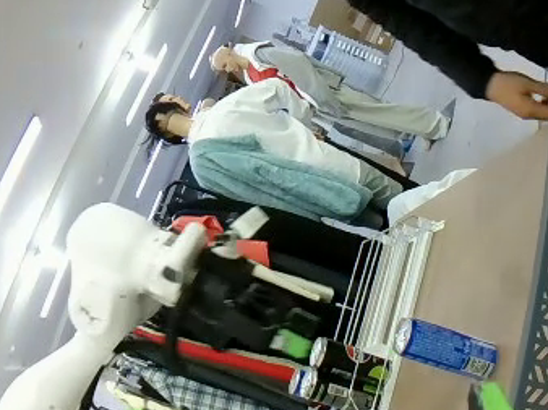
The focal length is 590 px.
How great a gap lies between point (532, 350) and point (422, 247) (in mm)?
572

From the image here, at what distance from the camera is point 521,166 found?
2.504 ft

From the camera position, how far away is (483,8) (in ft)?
2.157

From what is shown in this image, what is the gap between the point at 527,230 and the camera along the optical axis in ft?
2.299

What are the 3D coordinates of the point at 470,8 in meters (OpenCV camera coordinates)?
(0.239, -0.243, 0.668)

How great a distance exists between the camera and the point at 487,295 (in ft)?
2.442

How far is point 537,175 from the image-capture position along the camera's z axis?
71.5 cm

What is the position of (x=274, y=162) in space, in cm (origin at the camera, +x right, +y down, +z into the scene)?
(0.2, -13.5, 188.1)

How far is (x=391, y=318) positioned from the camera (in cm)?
104.3

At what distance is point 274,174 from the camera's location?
1.890 m

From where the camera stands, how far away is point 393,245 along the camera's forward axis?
1161 mm

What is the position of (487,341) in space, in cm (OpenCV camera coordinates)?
(27.1, 17.6, 70.5)

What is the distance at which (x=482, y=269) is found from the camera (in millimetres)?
779

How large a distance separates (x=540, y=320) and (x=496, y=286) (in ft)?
0.966
